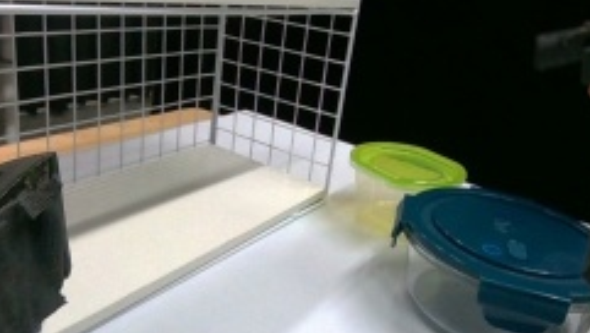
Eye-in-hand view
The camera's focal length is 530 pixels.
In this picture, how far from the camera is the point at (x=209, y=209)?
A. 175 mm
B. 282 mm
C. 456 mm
C
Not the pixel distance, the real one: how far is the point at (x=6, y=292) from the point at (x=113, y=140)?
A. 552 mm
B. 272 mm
A
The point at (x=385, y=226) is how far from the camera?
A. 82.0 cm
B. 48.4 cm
B
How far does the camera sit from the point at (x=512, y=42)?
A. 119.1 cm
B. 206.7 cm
A
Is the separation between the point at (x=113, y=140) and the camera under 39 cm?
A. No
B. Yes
A
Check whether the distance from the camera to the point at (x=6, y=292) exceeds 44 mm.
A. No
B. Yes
B
